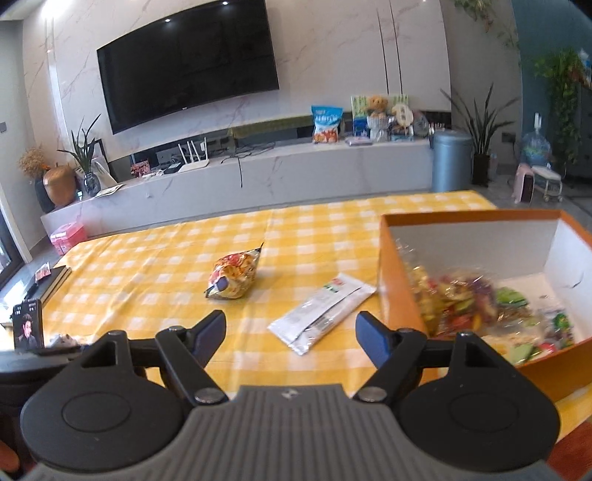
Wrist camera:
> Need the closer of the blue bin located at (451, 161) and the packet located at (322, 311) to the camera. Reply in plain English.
Of the blue bin located at (451, 161) and the packet located at (322, 311), nearest the camera position is the packet.
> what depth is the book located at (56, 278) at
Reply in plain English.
The book located at (56, 278) sits 0.47 m from the camera.
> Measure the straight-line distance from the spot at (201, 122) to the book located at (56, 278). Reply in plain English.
The distance of the spot at (201, 122) from the book located at (56, 278) is about 1.48 m.
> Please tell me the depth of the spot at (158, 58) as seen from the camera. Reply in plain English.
The distance between the camera and the spot at (158, 58) comes out to 1.29 m.
